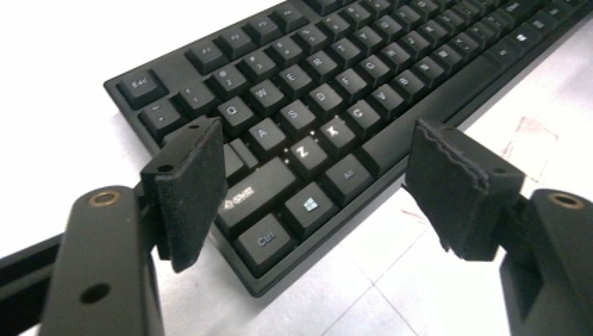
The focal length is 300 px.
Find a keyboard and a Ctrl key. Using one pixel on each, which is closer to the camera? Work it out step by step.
Keyboard: pixel (319, 77), depth ≈ 16.3 cm
Ctrl key: pixel (265, 242), depth ≈ 12.2 cm
Compare the depths: 12.2 < 16.3
Closer to the camera: Ctrl key
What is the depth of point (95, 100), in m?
0.16
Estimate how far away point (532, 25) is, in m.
0.20
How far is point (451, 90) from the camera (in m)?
0.17
